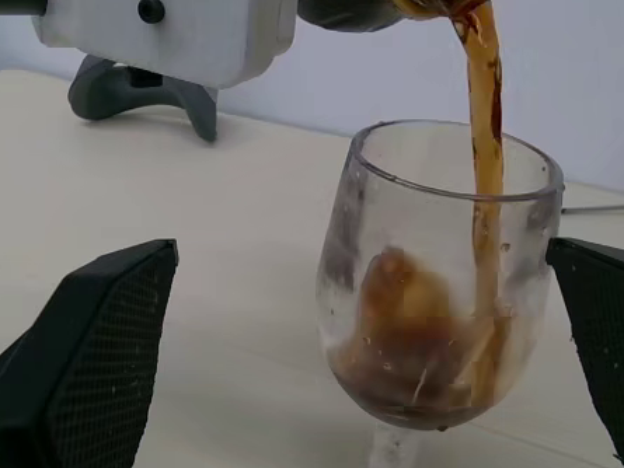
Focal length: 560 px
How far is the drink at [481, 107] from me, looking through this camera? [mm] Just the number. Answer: 160
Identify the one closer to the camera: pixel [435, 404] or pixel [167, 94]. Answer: pixel [435, 404]
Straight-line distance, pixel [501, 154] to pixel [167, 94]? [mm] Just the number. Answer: 536
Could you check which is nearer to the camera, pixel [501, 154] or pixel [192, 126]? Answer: pixel [501, 154]
